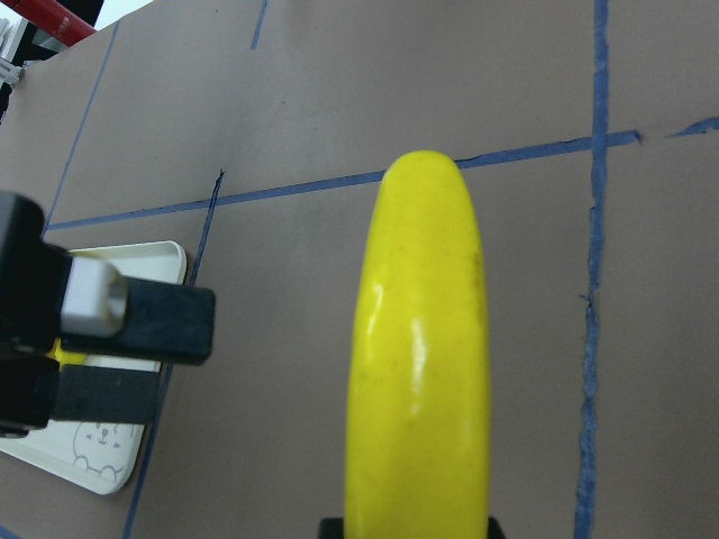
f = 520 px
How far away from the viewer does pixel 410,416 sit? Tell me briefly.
Relative to the camera, pixel 410,416 sits at a depth of 11.2 cm.
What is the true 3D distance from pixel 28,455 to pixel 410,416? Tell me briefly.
The Euclidean distance from pixel 28,455 to pixel 410,416 measures 67.4 cm.
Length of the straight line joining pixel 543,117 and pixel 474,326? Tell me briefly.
From pixel 543,117 to pixel 474,326 it is 30.8 cm.
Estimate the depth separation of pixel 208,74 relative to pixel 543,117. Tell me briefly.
Relative to the camera, pixel 208,74 is deeper than pixel 543,117 by 29.8 cm.
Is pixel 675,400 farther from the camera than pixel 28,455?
No.
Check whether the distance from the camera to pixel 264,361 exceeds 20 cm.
Yes.
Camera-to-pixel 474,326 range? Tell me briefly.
The z-distance from the camera to pixel 474,326 is 12.1 cm.
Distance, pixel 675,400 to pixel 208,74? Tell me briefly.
As the crow flies, pixel 675,400 to pixel 208,74 is 63.4 cm.
